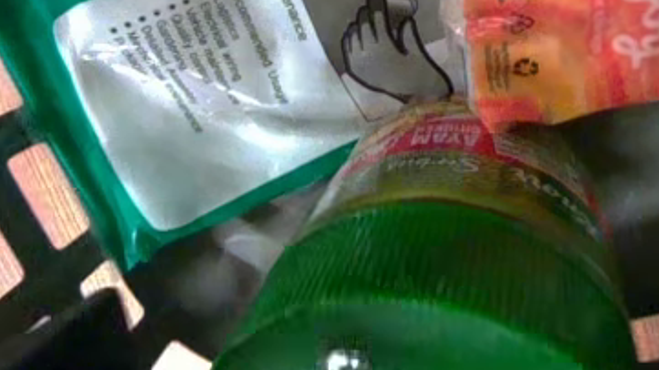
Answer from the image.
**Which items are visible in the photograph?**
A container with a green lid, a green-and-white printed packet, an orange-red package and a dark surface with rectangular openings are visible.

**How far does the hand need to go straight ahead to be even with the green-and-white packet located at (183,92) (mm)?**
61 mm

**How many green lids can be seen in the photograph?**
There is one green lid.

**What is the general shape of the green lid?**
Round, with a ridged side

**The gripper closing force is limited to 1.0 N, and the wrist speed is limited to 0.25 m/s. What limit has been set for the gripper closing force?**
1.0 N

